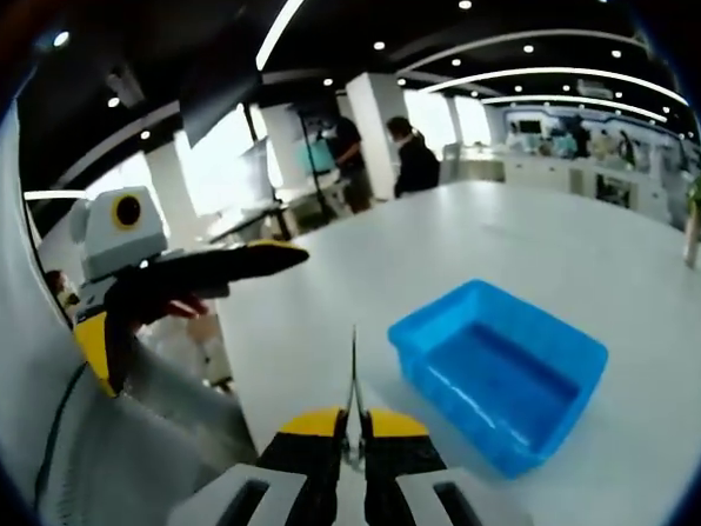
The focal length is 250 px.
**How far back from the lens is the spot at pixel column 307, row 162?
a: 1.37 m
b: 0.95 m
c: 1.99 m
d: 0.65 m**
c

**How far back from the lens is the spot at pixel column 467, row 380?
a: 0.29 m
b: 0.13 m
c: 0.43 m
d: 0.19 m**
d

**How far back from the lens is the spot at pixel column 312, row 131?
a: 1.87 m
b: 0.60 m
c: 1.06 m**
a

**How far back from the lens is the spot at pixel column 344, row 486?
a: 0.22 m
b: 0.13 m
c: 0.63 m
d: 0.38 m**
b

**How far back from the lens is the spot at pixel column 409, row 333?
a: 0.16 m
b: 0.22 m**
b

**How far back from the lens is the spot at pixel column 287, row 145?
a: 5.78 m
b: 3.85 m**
b

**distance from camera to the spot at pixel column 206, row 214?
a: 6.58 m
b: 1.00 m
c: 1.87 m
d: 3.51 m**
d

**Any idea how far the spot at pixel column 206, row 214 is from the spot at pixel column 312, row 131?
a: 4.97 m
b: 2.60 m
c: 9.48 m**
b

